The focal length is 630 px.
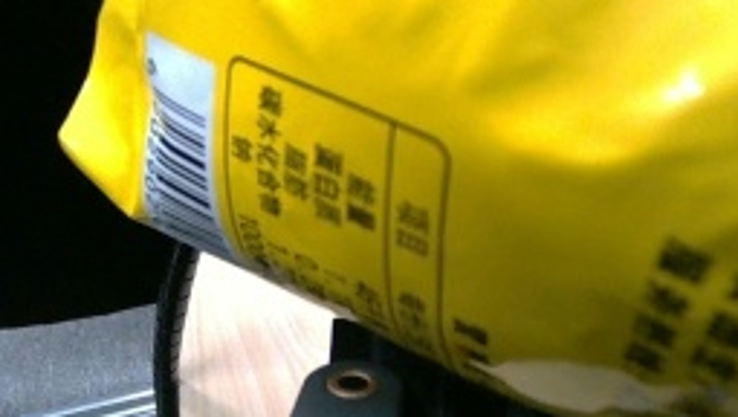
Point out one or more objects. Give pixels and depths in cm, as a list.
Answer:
- bag (557,105): 5.1 cm

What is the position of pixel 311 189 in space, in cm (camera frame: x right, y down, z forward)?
(-0.6, -0.2, 6.4)

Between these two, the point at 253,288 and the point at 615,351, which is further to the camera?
the point at 253,288

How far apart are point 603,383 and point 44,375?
143.3cm

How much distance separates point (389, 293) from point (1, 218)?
3.499 feet

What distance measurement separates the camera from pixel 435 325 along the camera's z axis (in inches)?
2.55

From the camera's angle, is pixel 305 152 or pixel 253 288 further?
pixel 253 288

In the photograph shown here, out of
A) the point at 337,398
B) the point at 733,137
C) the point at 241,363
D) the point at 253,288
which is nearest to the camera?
the point at 733,137

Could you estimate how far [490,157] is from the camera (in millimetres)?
53

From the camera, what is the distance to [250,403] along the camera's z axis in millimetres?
259

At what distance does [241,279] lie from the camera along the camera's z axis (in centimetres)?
34.4

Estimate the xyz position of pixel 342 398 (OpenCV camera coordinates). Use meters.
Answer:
(-0.003, 0.022, 0.071)

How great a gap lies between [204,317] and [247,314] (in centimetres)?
2.3

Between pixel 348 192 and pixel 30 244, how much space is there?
110.5 centimetres

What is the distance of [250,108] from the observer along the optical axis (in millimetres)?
64

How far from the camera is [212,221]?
2.89 inches

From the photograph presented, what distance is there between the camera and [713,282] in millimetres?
48

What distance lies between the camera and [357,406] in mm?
69
